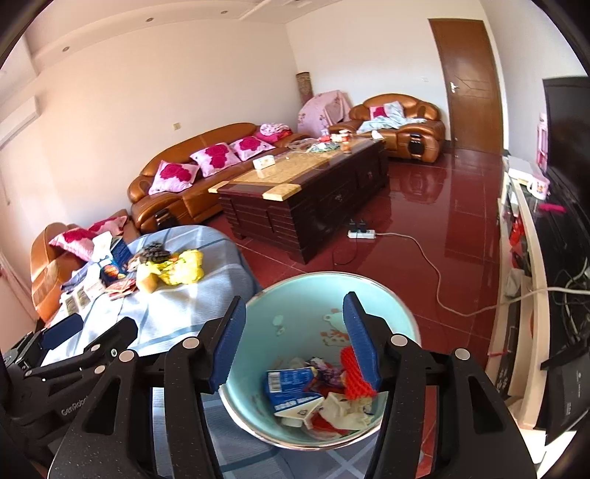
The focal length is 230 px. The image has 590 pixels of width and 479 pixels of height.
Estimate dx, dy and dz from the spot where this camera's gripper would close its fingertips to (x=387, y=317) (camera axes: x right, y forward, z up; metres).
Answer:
(0.116, 0.122, -0.057)

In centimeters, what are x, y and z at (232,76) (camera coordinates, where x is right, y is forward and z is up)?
(-91.0, 273.5, 254.0)

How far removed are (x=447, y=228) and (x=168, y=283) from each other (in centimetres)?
147.7

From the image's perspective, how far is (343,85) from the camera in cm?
316.8

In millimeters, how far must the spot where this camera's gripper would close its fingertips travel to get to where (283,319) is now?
209

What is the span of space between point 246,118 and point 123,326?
11.766 feet

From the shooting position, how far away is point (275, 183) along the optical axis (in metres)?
1.206

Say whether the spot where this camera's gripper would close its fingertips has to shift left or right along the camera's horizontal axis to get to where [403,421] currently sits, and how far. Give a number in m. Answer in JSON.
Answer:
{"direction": "right", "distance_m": 0.028}

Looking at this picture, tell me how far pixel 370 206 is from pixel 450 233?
0.648m

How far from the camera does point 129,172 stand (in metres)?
2.152

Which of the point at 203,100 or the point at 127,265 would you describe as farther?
the point at 203,100

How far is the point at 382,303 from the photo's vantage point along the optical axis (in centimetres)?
25.3

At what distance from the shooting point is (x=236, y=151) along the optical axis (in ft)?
8.191

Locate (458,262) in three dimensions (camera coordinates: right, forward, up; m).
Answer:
(0.874, 0.956, -0.108)

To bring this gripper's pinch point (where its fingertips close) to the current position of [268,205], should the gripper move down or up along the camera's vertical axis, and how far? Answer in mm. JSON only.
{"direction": "up", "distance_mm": 231}

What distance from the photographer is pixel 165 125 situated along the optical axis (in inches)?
91.37

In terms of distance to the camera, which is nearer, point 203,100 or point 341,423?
point 341,423

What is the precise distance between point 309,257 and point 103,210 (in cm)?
248.4

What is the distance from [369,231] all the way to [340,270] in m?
0.352

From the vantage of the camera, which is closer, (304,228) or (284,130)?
(304,228)

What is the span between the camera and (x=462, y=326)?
2.230 feet

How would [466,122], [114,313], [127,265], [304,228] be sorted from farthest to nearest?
1. [466,122]
2. [304,228]
3. [127,265]
4. [114,313]

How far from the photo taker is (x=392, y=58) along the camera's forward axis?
2351 mm

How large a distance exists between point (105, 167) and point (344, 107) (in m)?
3.619

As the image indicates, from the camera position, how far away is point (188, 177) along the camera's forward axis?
83.94 inches

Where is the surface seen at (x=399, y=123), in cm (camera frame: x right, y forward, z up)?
(127.2, 221.3, 139.8)

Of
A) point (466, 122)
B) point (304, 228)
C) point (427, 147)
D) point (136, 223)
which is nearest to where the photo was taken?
point (304, 228)
